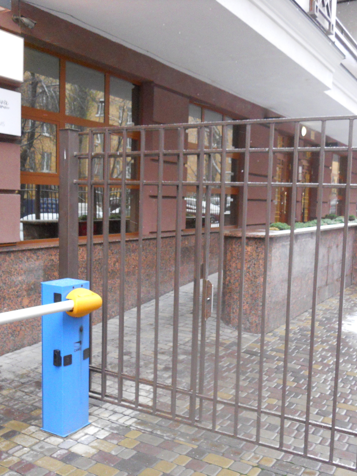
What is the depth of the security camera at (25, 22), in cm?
495.5
